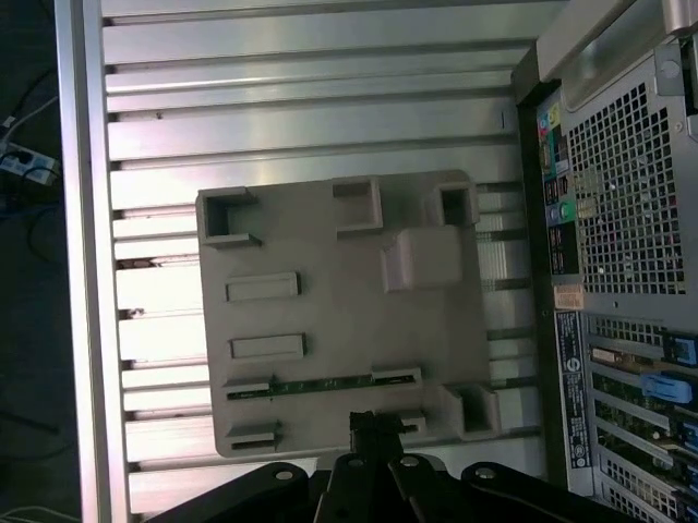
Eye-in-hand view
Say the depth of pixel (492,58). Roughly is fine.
I'd estimate 14 inches.
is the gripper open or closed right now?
the gripper looks closed, with its fingers together.
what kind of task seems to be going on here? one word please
assembly
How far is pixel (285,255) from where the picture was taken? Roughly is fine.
It's 13 inches away.
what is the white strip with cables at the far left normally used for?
it's normally used for plugging in several electrical devices at once.
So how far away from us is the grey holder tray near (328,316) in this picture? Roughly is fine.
Its depth is about 13 inches.
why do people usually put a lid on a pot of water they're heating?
so it boils faster
